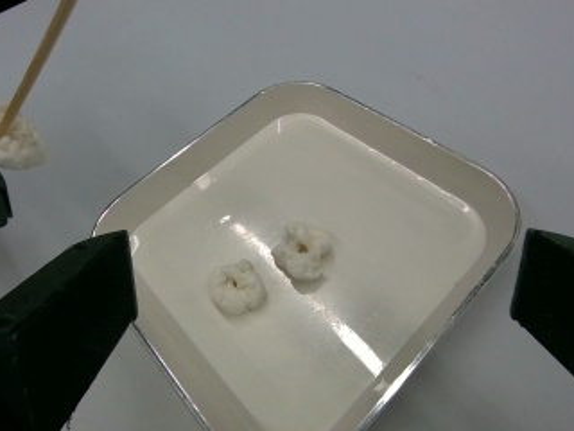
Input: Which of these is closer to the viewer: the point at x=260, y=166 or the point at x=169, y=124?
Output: The point at x=260, y=166.
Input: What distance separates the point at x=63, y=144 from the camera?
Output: 254 mm.
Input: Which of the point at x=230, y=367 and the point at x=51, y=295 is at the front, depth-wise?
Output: The point at x=51, y=295.
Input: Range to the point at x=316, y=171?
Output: 204 mm.
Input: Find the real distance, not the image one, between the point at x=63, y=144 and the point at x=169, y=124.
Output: 72 mm.
